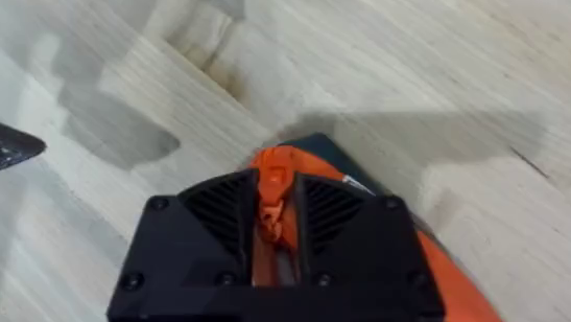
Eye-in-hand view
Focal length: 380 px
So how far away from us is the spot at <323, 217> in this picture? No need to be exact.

That's 16 centimetres.

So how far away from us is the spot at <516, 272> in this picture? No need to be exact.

That's 26 centimetres.

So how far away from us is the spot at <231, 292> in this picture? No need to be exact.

That's 12 centimetres.

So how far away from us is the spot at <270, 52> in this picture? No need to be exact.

That's 27 centimetres.

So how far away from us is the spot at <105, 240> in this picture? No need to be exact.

That's 29 centimetres.

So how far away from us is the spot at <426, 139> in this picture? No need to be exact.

That's 26 centimetres.

